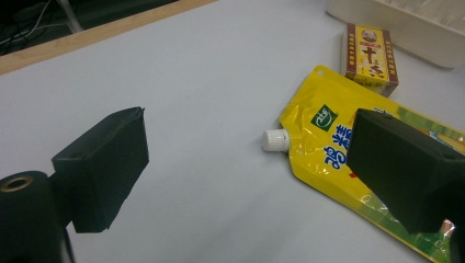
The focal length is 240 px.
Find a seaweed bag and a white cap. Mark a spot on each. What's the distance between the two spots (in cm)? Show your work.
Seaweed bag: pixel (317, 117), depth ≈ 24.3 cm
White cap: pixel (275, 139), depth ≈ 21.7 cm
Offset across the image ≈ 5.2 cm
Depth offset = 24.3 - 21.7 = 2.6 cm
Straight-line distance = √(offset across the image² + depth offset²) = √(5.2² + 2.6²) = 5.8 cm
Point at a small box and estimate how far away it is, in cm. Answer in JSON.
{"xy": [369, 68], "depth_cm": 28.3}
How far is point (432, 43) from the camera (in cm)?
31.2
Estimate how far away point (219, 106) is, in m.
0.263
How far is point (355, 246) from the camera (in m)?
0.182
